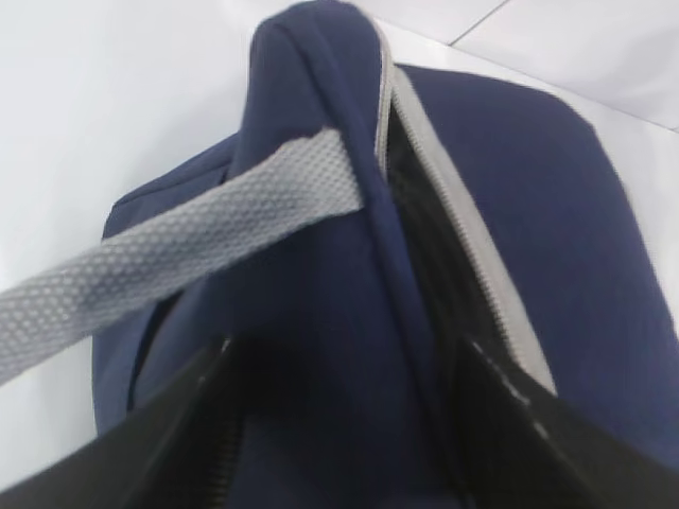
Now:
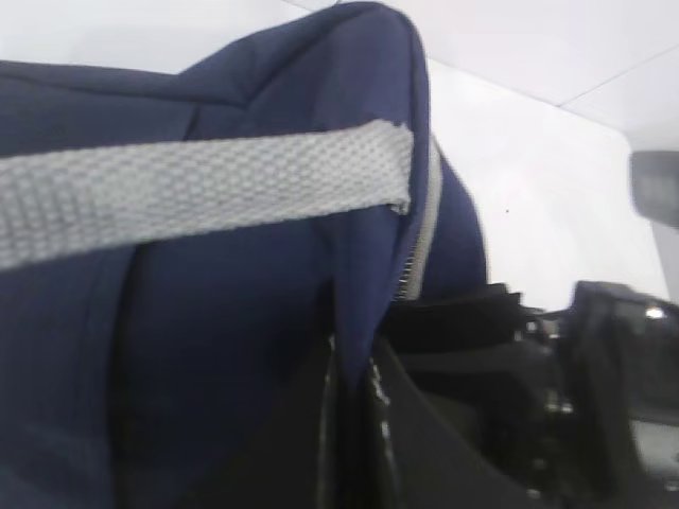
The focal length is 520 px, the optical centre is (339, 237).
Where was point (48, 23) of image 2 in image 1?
[205, 71]
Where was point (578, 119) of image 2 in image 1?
out of view
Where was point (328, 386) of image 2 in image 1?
on the gripper
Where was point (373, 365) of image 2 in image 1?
on the gripper
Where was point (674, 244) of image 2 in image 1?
out of view
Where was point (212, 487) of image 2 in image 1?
on the gripper
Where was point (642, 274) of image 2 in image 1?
out of view
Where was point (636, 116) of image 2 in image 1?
out of view
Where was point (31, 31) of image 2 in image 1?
[190, 80]
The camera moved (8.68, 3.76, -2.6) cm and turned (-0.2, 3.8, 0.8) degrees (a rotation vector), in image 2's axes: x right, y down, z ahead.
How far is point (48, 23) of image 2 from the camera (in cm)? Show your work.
In image 1: (205, 71)
Lens distortion: small
Without the rotation = (205, 71) rotated by (0.2, -3.8, -0.8) degrees = (165, 68)
Shift in x = 165 - 48 = 117 px
Pixels from centre = 165 - 339 = -174 px
Depth = (focal length * move right - pixels from centre * move ahead) / shift = (520 * 8.68 - (-174) * (-2.6)) / 117 = (4513.6 - 452.4) / 117 = 4061.2 / 117 = 34.7 cm
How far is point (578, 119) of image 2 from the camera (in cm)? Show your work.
In image 1: out of view, so can't triangulate
Depth by eye: about 79.6 cm
